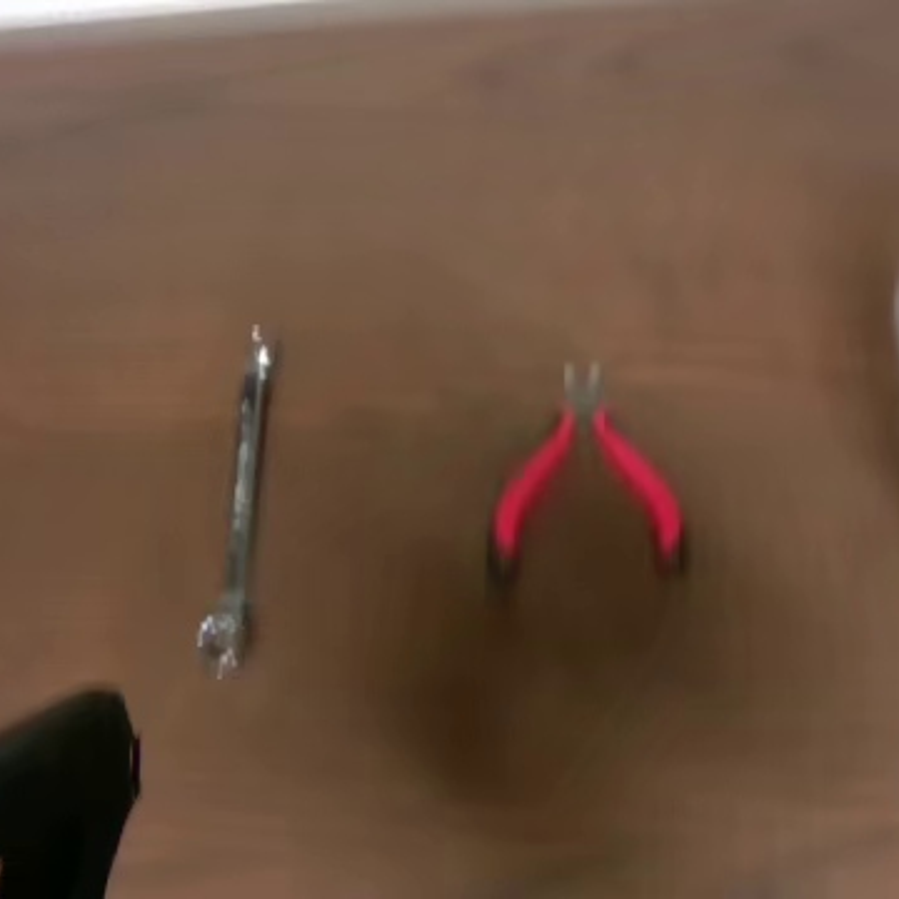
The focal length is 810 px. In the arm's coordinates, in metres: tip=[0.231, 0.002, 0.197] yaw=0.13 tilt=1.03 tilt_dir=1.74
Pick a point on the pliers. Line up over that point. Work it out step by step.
Pliers: at (583, 413)
Spot straight below the gripper: (560, 886)
Gap right in the picture ≈ 0.013 m
Gap up in the picture ≈ 0.189 m
Picture right, in the arm's axes = (cos(yaw), sin(yaw)) = (cos(0.13), sin(0.13)) = (0.992, 0.130)
Picture up, in the arm's axes = (-sin(yaw), cos(yaw)) = (-0.130, 0.992)
Move = gap right × picture right + gap up × picture up = 0.013 × (0.992, 0.130) + 0.189 × (-0.130, 0.992) = (-0.012, 0.189) m
New position = tip + move = (0.231, 0.002) + (-0.012, 0.189) = (0.219, 0.191) m
Length of the move = √((-0.012)² + 0.189²) = 0.189 m
Lined up already (within 0.02 m)? 0.189 ≥ 0.02, so no
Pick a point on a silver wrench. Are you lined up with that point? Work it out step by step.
Silver wrench: at (228, 625)
Spot straight below the gripper: (560, 886)
Gap right in the picture ≈ -0.130 m
Gap up in the picture ≈ 0.090 m
Picture right, in the arm's axes = (cos(yaw), sin(yaw)) = (cos(0.13), sin(0.13)) = (0.992, 0.130)
Picture up, in the arm's axes = (-sin(yaw), cos(yaw)) = (-0.130, 0.992)
Move = gap right × picture right + gap up × picture up = -0.130 × (0.992, 0.130) + 0.090 × (-0.130, 0.992) = (-0.141, 0.072) m
New position = tip + move = (0.231, 0.002) + (-0.141, 0.072) = (0.090, 0.074) m
Length of the move = √((-0.141)² + 0.072²) = 0.158 m
Lined up (within 0.02 m)? 0.158 ≥ 0.02, so no
